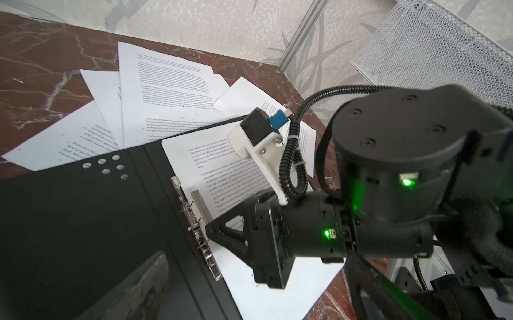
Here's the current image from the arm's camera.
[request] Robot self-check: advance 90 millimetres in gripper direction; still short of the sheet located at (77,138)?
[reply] yes
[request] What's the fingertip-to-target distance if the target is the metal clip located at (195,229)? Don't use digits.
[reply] one hundred seventy-three millimetres
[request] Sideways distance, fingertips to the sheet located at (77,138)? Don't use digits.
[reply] two hundred forty-two millimetres left
